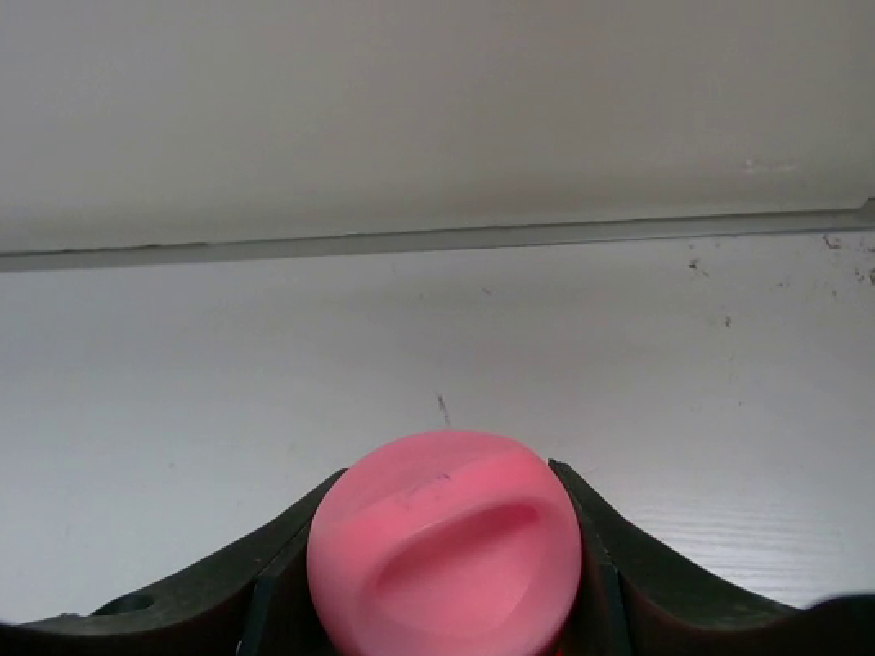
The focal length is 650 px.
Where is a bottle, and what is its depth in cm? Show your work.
Position in the image: (445, 557)
Opposite edges: (316, 607), (569, 607)
Size in pixels = 569 - 316 = 253 px
Actual size ≈ 3.8 cm
Depth = focal length × actual size / size in pixels = 650 × 3.8 / 253 = 9.8 cm
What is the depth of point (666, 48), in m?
0.326
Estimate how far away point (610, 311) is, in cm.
39.8
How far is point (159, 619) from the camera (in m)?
0.066
